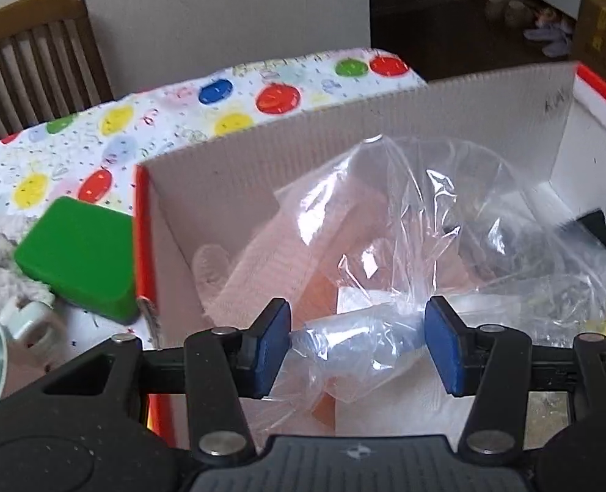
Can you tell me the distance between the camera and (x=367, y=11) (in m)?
1.125

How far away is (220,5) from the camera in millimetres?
1004

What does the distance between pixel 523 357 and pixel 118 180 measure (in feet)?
1.182

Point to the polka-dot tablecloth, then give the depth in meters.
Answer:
(215, 104), 0.422 meters

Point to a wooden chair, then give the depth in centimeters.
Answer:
(26, 55), 90.8 centimeters

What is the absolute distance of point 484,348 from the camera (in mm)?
97

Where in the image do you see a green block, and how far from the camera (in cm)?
(81, 257), 27.7 cm

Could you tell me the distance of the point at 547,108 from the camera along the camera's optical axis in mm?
254

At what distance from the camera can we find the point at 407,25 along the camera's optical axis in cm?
201.3

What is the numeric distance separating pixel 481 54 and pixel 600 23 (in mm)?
628

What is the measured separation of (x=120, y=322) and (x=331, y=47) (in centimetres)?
110.1

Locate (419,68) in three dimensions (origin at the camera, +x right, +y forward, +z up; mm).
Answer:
(475, 1741, 729)

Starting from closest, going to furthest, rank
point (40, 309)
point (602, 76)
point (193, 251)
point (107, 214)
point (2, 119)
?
point (40, 309) < point (193, 251) < point (107, 214) < point (2, 119) < point (602, 76)

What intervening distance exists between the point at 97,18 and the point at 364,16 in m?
0.712

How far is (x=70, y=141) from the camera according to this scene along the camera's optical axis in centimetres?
42.0

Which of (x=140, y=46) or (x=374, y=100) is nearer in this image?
(x=374, y=100)

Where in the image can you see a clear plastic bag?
(423, 220)

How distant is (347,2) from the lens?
1.088 metres

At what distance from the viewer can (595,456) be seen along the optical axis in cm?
4.7

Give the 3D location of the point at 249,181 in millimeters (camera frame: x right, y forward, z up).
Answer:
(-29, 240, 34)

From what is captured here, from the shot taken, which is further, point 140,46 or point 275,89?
point 140,46
